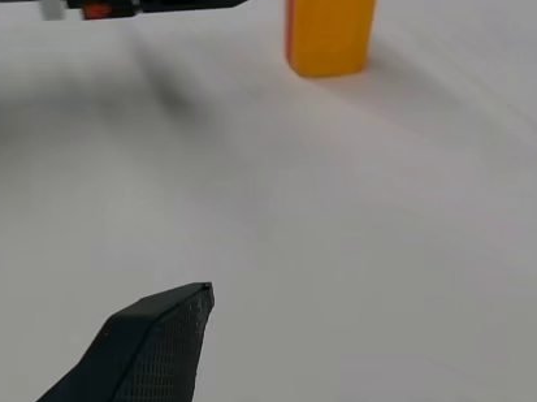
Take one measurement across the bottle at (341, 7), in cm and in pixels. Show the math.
Actual size: about 6.1 cm
Opposite edges: (285, 7), (375, 8)
Size in the image = sqrt((375 - 285)^2 + (8 - 7)^2) = 90 px
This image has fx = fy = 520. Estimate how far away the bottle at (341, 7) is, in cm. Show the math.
Distance from the camera = focal length * actual size / size in the image = 520 * 6.1 / 90 = 35.2 cm
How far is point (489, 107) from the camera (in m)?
0.368
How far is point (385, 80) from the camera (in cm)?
38.3
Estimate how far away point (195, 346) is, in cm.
9.5
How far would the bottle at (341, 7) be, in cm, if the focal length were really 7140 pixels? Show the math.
Distance from the camera = focal length * actual size / size in the image = 7140 * 6.1 / 90 = 483.9 cm
